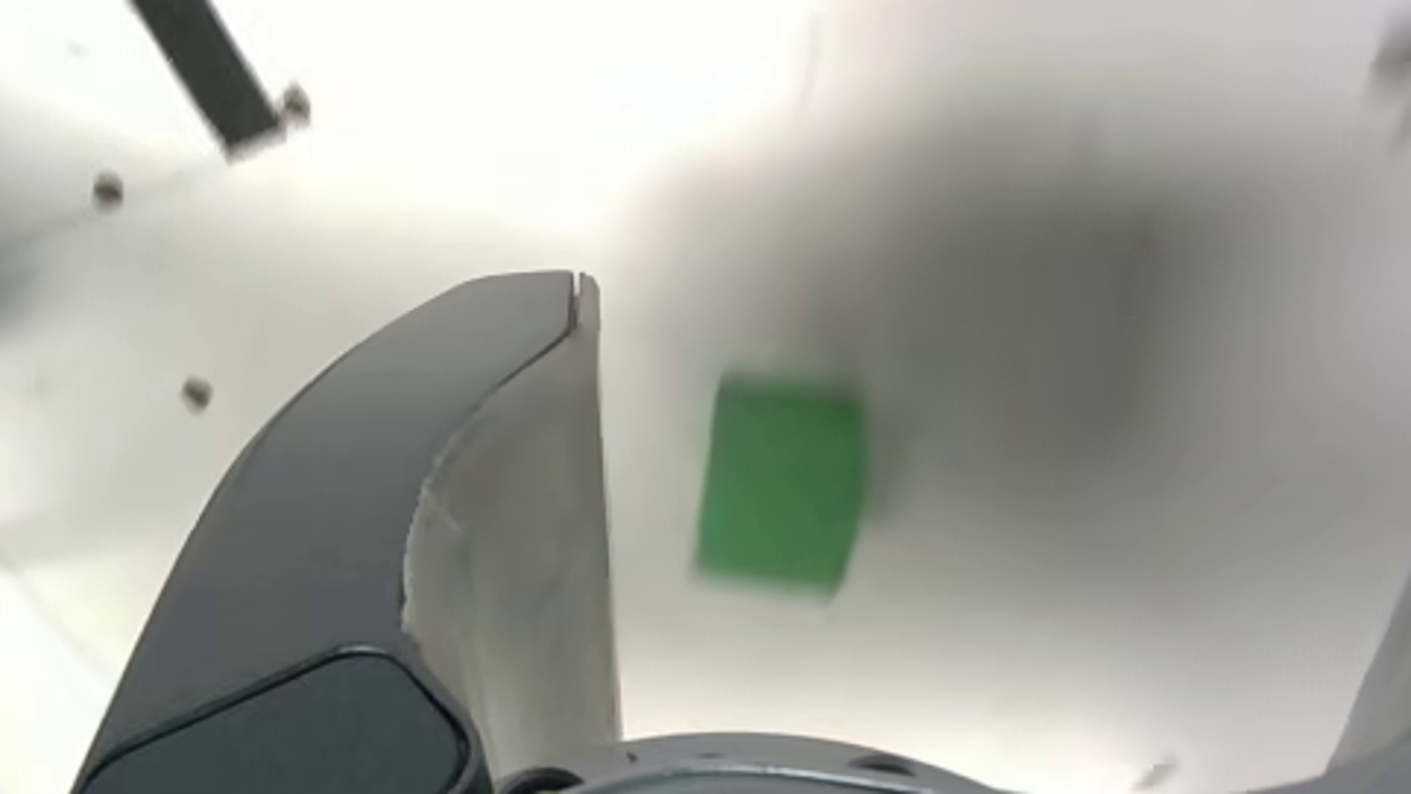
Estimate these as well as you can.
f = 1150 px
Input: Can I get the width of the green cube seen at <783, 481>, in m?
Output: 0.045 m
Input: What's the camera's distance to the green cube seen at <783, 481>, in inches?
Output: 12.9 in
